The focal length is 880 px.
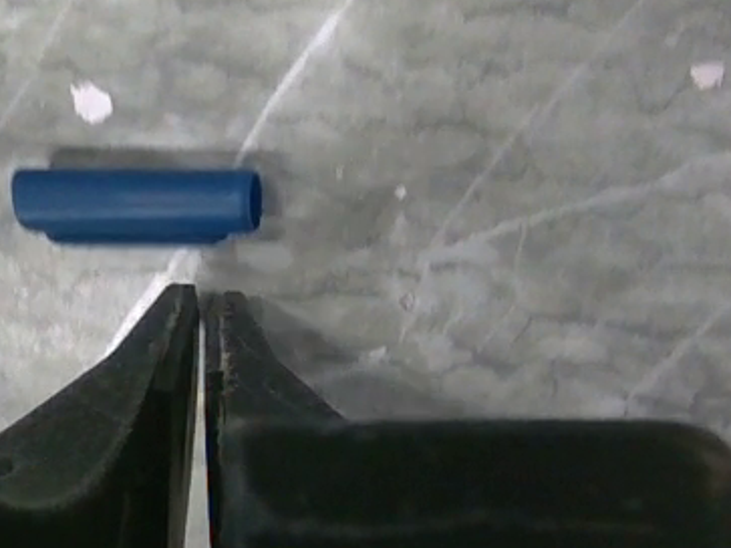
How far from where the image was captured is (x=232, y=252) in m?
0.150

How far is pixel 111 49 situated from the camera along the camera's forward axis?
0.468 feet

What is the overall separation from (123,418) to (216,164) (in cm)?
6.7

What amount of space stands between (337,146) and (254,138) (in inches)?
0.55

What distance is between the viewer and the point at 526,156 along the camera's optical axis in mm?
141

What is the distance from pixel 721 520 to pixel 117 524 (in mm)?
40

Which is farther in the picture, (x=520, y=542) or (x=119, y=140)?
(x=119, y=140)

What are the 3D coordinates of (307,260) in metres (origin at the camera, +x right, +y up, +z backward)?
(-0.010, 0.002, -0.149)

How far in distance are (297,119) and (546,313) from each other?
51 mm

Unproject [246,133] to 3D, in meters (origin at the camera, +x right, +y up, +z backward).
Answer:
(-0.020, 0.023, -0.144)

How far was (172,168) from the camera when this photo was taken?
0.147 meters

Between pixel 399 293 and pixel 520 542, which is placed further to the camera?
pixel 399 293

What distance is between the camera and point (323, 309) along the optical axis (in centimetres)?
15.1

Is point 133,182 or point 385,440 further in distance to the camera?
point 133,182

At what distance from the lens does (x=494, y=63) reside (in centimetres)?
13.7

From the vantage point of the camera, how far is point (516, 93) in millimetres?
138

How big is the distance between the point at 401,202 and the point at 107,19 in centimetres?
5.8

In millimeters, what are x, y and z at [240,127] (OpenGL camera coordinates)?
(-21, 24, -144)

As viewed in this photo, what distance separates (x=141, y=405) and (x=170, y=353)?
0.068 feet

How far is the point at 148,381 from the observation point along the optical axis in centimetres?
10.0

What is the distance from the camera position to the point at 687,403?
0.488ft
